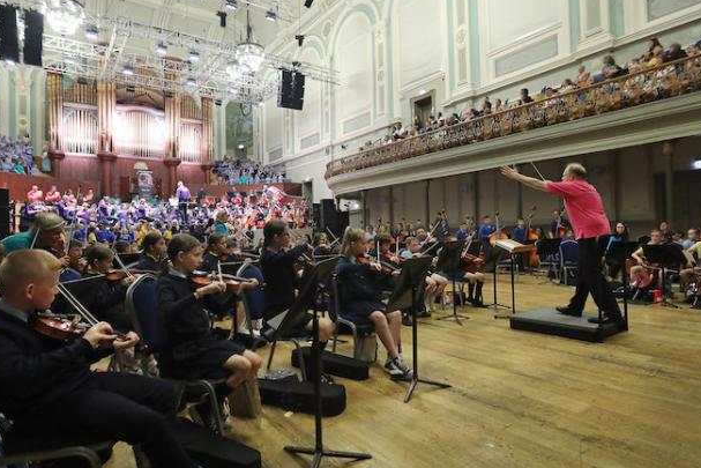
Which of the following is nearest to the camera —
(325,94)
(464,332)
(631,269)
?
(464,332)

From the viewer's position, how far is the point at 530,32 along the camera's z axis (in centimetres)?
1229

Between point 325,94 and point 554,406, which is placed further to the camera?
point 325,94

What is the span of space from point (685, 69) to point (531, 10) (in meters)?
5.82

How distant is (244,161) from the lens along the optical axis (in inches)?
1021

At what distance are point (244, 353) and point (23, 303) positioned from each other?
120 centimetres

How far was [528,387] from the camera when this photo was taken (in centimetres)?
327

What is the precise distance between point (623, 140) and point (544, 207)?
4.33m

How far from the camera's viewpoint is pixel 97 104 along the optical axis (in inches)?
867

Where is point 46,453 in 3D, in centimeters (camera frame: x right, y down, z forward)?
(-112, 81, 159)

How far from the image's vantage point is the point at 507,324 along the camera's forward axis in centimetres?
539

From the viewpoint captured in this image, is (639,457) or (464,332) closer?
(639,457)

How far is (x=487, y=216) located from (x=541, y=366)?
10091 millimetres

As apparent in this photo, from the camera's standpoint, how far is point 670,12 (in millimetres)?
9652

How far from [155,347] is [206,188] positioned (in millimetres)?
20852

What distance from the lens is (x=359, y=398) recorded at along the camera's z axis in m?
3.18

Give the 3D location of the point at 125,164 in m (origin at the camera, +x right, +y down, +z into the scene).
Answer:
(-11.73, -3.60, 22.74)

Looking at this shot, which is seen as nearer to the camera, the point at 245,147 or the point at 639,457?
the point at 639,457

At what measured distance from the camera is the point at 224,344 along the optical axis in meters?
2.58

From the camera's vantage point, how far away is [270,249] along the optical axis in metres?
3.59

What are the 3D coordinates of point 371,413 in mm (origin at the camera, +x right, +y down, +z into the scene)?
(137, 1196, 2918)

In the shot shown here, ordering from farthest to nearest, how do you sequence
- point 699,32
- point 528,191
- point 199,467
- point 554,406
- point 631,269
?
point 528,191 > point 699,32 > point 631,269 > point 554,406 > point 199,467

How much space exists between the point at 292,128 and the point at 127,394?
23.0 metres
